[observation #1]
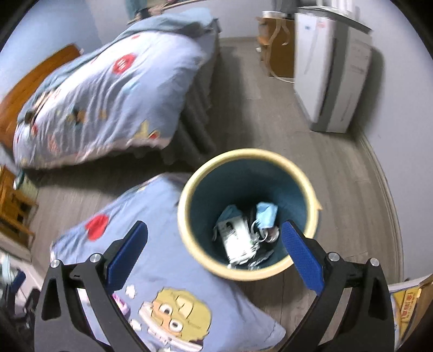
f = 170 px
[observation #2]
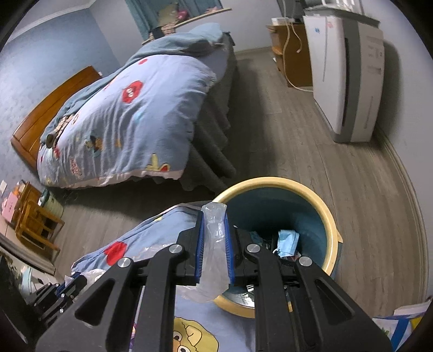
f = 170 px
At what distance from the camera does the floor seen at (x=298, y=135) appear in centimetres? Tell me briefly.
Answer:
Looks like 72.1cm.
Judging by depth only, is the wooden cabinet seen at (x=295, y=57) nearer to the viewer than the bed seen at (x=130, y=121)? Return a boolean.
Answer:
False
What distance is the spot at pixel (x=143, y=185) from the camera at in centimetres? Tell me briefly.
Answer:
The depth is 86.5cm.
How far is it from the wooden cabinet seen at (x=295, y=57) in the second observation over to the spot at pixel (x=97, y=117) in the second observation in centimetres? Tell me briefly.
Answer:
Somewhere around 119.6cm.
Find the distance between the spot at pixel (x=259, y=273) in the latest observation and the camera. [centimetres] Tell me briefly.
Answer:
It's 6.0cm away.
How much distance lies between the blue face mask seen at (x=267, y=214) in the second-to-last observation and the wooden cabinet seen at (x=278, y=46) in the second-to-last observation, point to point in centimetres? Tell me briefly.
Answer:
approx 114.0cm
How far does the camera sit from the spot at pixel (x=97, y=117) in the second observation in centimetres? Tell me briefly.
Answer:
46.5cm from the camera.
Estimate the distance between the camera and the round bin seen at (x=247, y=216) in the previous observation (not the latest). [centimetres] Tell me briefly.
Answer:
Looks like 47.9cm.
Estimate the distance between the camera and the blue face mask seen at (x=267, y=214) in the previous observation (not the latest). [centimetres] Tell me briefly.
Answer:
I'd say 42.3cm.
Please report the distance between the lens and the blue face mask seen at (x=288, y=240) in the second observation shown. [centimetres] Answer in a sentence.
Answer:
The blue face mask seen at (x=288, y=240) in the second observation shown sits about 36.8cm away.
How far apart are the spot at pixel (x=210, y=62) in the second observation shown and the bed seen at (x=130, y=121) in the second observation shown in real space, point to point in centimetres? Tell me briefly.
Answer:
Approximately 39.0cm.
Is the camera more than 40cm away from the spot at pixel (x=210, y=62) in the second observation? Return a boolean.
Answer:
True
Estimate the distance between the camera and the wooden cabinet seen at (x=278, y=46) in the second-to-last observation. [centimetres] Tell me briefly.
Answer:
Roughly 82.9cm from the viewpoint.
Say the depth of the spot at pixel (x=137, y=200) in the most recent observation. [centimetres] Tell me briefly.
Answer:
81.3cm or so.
